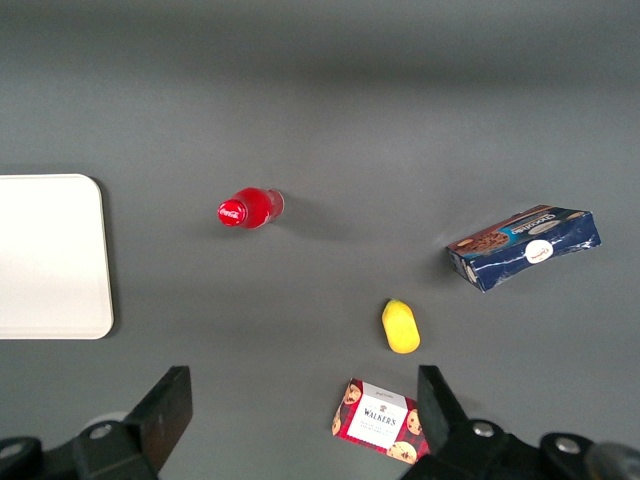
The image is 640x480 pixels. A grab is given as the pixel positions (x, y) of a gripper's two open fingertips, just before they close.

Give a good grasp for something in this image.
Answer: [[227, 242], [256, 183]]

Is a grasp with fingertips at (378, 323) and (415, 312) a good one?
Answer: Yes

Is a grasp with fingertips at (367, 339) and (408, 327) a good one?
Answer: No

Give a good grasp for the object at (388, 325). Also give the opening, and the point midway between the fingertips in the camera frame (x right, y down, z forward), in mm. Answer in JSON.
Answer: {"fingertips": [[377, 330], [419, 318]], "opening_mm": 66, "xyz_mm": [114, 129, 595]}

